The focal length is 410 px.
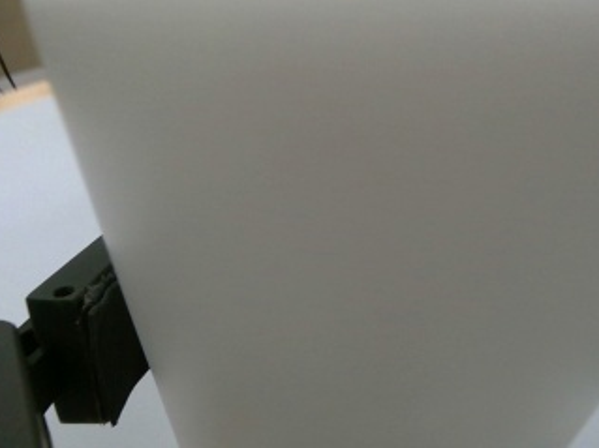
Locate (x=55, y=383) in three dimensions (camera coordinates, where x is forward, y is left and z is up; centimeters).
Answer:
(7.1, 4.2, -2.8)

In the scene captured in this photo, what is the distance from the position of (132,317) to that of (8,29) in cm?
156.4

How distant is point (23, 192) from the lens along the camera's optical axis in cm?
23.6

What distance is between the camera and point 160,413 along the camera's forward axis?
5.36 inches

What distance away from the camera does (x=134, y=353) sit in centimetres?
8.0

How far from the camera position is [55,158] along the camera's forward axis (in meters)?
0.260

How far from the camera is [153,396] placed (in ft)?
0.443

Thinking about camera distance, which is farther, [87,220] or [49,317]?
[87,220]

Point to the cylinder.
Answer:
(383, 224)

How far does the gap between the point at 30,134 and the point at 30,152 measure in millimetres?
30

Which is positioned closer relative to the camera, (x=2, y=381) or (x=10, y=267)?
(x=2, y=381)

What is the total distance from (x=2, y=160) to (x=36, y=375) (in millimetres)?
254

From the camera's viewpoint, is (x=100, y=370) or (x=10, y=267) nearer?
(x=100, y=370)

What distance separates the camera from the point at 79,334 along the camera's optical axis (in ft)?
0.223

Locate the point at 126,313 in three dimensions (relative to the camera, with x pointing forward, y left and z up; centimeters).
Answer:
(7.7, 3.2, -1.7)

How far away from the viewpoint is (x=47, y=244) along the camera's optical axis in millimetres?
201

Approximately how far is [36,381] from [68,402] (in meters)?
0.010

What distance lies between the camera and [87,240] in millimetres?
200
